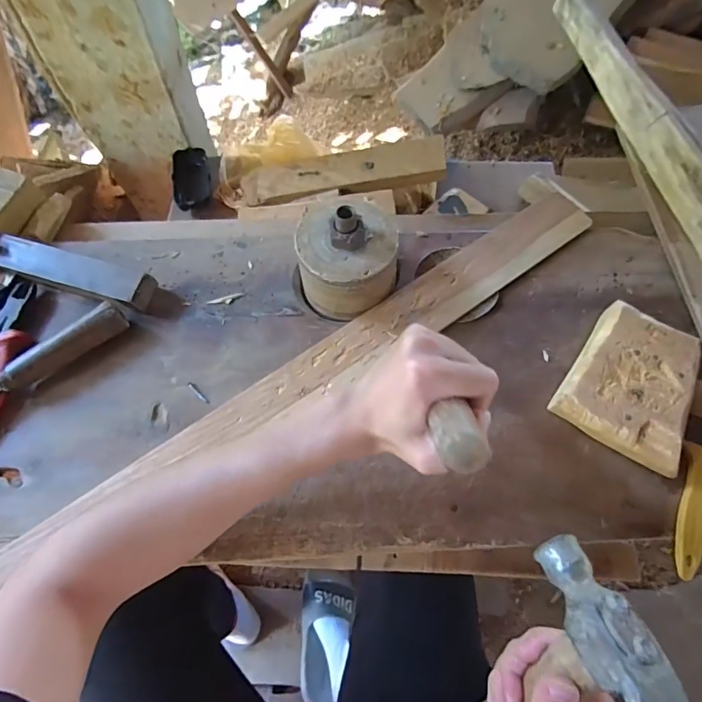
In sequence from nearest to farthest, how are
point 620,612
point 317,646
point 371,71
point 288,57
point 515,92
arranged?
point 620,612, point 317,646, point 515,92, point 371,71, point 288,57

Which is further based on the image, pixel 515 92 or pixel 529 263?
pixel 515 92

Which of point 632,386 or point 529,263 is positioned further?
point 529,263

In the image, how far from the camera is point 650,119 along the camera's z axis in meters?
0.530

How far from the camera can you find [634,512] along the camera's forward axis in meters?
0.390

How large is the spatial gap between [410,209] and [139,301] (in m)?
0.382

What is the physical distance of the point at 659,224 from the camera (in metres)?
0.505

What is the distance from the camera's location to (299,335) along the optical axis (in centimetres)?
46.6

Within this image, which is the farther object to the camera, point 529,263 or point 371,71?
point 371,71

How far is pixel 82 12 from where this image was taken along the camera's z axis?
20.60 inches

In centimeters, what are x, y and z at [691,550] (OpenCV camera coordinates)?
(28.2, 16.6, 36.7)

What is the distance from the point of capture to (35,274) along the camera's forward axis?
482mm

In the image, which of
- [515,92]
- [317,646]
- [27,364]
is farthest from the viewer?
[515,92]

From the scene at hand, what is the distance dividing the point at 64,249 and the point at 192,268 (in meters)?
0.153

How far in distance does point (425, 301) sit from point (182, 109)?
49.0 cm

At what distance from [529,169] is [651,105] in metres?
0.185

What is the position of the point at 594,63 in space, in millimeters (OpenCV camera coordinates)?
(330, -390, 600)

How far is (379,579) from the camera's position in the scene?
58.4cm

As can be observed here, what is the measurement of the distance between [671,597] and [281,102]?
2.346 m

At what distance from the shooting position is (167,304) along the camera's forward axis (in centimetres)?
48.8

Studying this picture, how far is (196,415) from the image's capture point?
43.3 centimetres

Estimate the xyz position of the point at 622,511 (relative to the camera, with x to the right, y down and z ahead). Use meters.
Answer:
(0.240, 0.141, 0.390)

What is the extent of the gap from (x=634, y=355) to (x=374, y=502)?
0.273 metres
